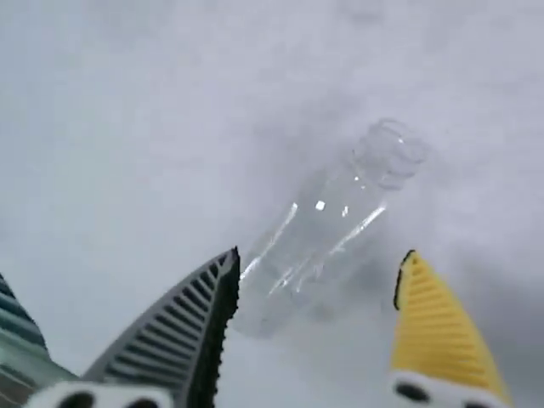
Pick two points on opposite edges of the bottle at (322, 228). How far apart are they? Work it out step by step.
Physical span ≈ 4.6 cm
Edge pixels: (291, 201), (363, 264)
Span in the image = √((363 - 291)² + (264 - 201)²) = 96 px
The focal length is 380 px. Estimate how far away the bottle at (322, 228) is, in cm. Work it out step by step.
Depth = focal length · physical span / span in the image = 380 · 4.6 / 96 = 18.2 cm
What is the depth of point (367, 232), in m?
0.173
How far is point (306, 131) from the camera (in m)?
0.158
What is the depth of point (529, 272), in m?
0.150
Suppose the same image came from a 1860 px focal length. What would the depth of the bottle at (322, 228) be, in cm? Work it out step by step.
Depth = focal length · physical span / span in the image = 1860 · 4.6 / 96 = 89.1 cm
